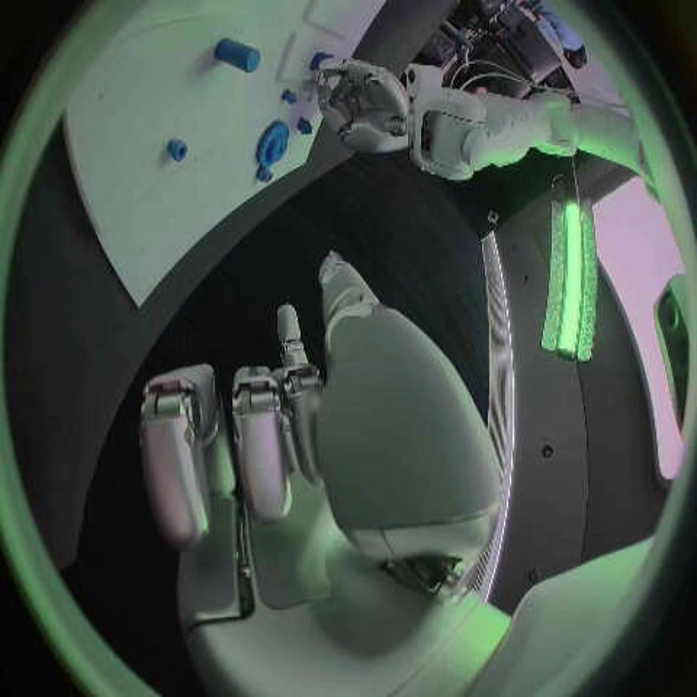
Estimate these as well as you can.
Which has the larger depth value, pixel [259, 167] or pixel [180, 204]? pixel [259, 167]
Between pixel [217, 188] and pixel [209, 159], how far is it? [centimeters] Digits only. 4.5
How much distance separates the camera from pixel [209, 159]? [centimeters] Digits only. 14.7
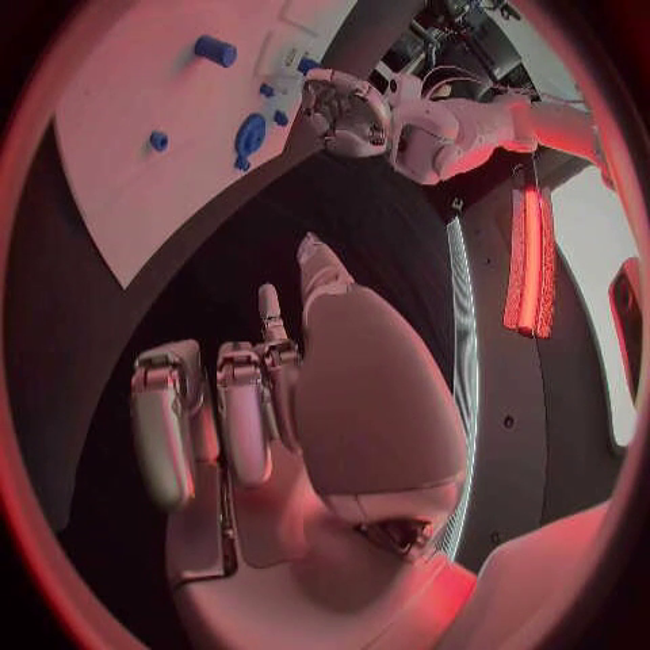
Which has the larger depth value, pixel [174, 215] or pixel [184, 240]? pixel [184, 240]
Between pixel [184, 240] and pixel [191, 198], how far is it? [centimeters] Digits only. 7.6
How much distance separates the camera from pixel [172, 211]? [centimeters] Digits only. 18.0
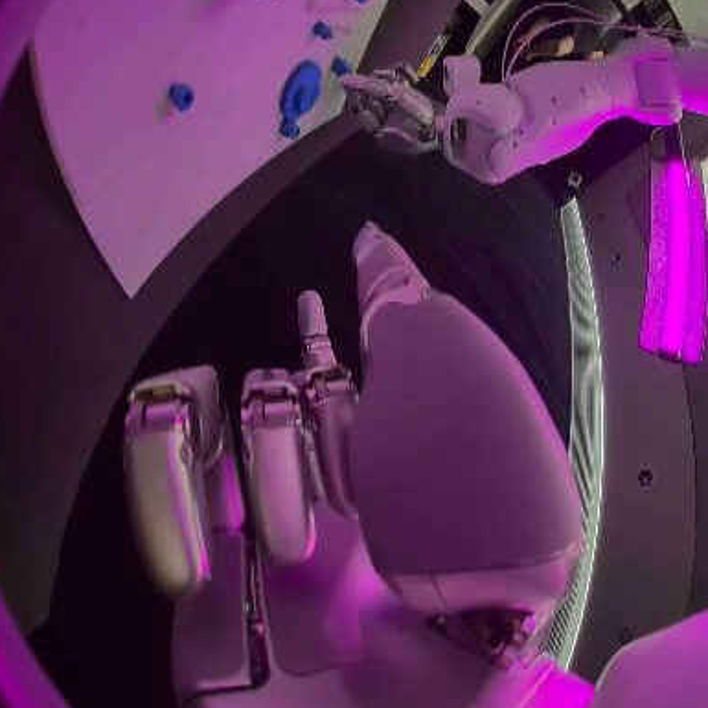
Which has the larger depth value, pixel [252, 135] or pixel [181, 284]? pixel [181, 284]
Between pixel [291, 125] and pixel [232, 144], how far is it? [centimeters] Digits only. 8.3
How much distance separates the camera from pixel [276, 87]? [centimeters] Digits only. 19.5
